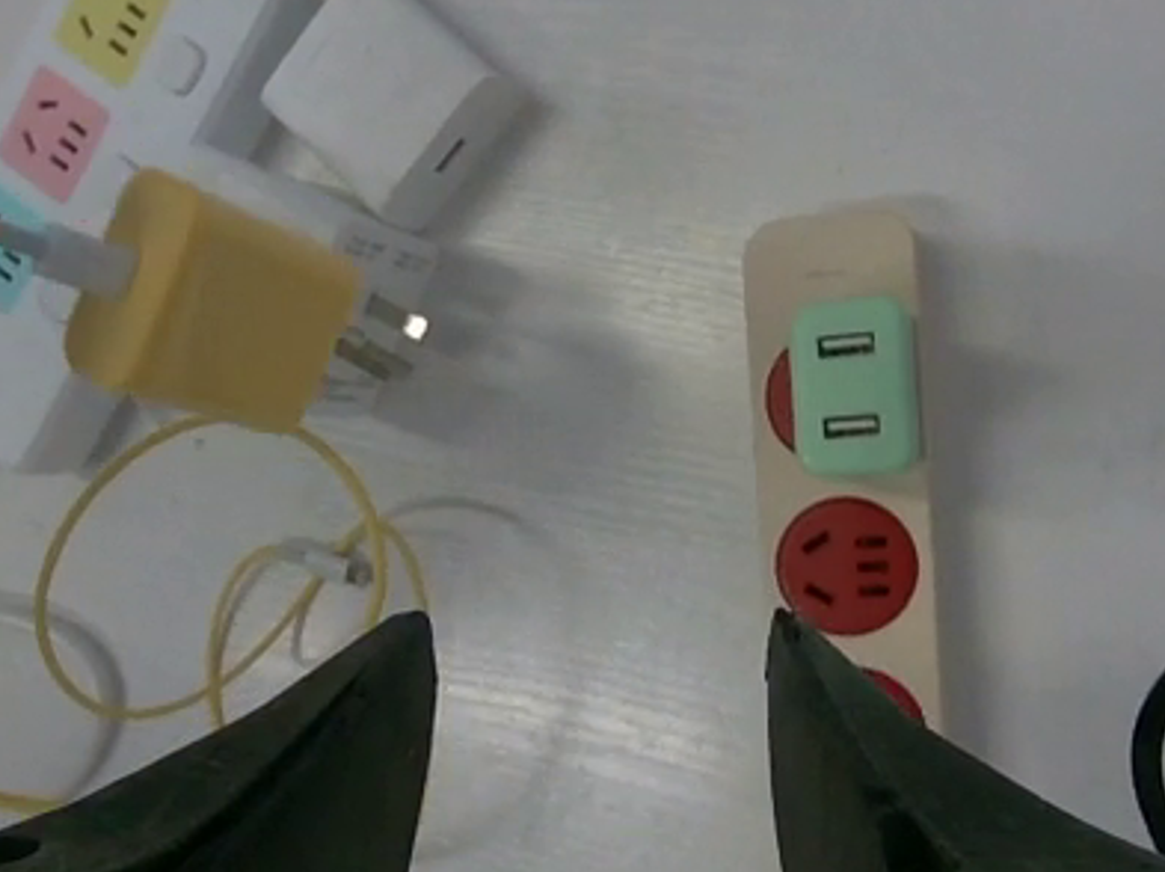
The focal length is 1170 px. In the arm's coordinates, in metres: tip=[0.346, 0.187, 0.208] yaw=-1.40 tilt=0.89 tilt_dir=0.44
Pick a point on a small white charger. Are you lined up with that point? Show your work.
Small white charger: pixel (392, 102)
Spot straight below the gripper: (819, 551)
Gap right in the image: about -0.124 m
Gap up in the image: about 0.127 m
Image right, in the arm's axes = (cos(yaw), sin(yaw)) = (cos(-1.40), sin(-1.40)) = (0.170, -0.985)
Image up, in the arm's axes = (-sin(yaw), cos(yaw)) = (0.985, 0.170)
Move = gap right * image right + gap up * image up = -0.124 * (0.170, -0.985) + 0.127 * (0.985, 0.170) = (0.104, 0.144) m
Goal = tip + move = (0.346, 0.187) + (0.104, 0.144) = (0.450, 0.331) m
Distance to move = sqrt(0.104^2 + 0.144^2) = 0.178 m
Lined up (within 0.02 m)? 0.178 >= 0.02, so no
